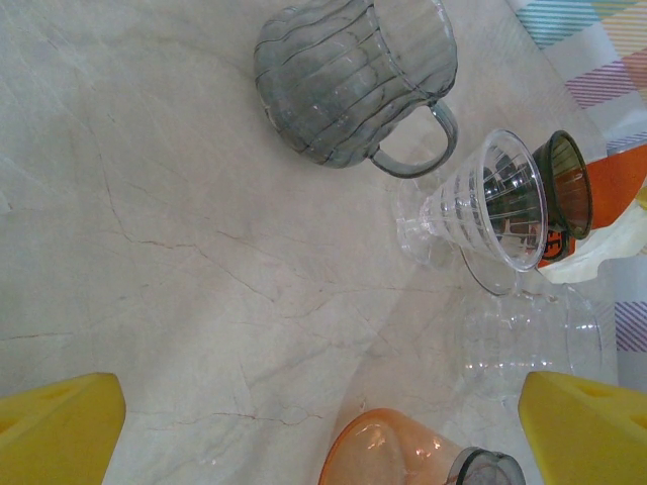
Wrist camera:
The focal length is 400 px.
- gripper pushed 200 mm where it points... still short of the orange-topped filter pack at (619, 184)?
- yes
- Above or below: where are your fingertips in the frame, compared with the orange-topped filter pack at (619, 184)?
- below
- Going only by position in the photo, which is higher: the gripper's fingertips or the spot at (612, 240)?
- the spot at (612, 240)
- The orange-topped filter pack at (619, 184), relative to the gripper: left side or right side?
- right
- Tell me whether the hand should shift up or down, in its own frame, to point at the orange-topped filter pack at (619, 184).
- down
